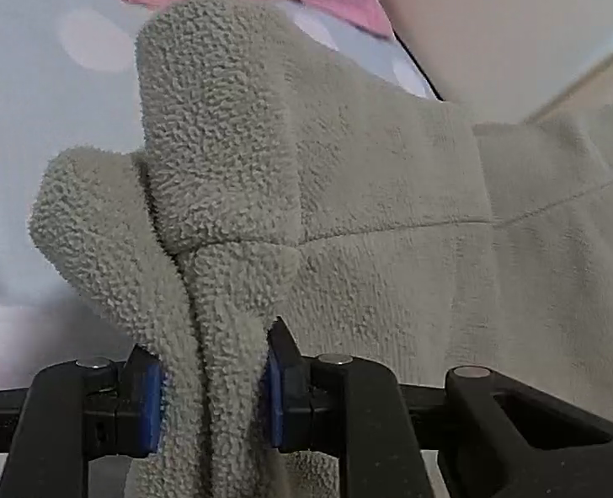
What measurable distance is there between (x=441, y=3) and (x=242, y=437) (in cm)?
86.0

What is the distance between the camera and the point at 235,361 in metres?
0.119

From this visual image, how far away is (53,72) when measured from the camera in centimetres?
39.8

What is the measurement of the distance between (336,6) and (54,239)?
744mm

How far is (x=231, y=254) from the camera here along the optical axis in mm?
124

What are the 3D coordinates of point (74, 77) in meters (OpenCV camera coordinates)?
(-0.163, -0.120, 0.409)

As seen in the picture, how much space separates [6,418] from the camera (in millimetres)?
88

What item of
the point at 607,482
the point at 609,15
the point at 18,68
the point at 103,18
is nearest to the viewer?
the point at 607,482

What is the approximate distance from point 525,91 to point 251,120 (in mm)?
787

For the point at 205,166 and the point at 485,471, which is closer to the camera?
the point at 485,471

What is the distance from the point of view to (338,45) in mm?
735

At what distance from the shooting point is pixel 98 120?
407 mm

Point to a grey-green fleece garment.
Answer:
(391, 195)

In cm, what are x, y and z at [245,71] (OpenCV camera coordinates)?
(-1.3, -3.8, 13.0)

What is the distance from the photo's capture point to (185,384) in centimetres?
11.6

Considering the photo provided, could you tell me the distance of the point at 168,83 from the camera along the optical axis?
0.130 metres

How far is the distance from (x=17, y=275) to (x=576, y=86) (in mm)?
742

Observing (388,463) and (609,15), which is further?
(609,15)
